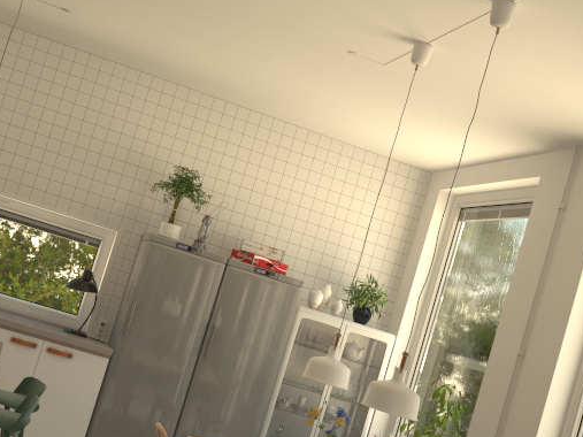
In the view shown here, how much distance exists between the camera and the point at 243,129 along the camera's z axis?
7.67 m

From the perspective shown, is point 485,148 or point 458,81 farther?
point 485,148

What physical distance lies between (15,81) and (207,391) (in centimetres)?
260

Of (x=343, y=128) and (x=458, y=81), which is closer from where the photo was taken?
(x=458, y=81)

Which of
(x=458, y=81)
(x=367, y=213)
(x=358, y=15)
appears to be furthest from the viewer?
(x=367, y=213)

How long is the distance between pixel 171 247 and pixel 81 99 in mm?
1332

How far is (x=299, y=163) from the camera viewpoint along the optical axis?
7.78 m

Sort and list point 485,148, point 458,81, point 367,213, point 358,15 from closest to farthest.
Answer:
point 358,15
point 458,81
point 485,148
point 367,213

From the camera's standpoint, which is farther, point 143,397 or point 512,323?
point 143,397

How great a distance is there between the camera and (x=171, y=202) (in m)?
7.52

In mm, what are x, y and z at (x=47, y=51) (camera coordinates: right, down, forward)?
(-1758, -1205, 7321)

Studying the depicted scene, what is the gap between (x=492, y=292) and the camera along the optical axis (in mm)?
6814

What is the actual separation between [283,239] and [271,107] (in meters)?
1.03

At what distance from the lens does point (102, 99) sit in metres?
7.41

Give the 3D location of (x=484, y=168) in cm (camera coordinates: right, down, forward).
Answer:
(134, -35, 714)

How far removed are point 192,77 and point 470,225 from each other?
228 centimetres

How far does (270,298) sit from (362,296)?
30.3 inches

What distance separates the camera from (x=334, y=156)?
7.85 m

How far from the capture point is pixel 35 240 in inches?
293

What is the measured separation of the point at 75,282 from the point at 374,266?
2308mm

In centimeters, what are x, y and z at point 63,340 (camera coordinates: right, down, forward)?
(-151, 81, 672)

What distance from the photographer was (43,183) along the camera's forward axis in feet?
23.9

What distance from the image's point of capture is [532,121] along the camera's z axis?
5.70 m
